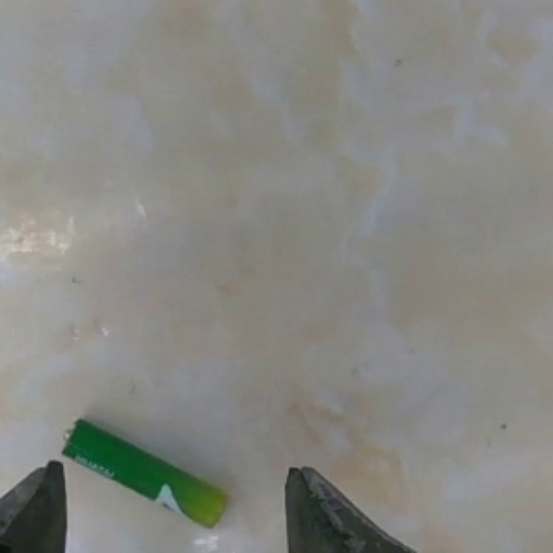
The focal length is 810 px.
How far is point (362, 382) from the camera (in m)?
0.209
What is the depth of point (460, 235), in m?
0.205
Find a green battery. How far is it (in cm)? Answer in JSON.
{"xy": [94, 447], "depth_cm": 20.2}
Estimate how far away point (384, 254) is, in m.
0.205
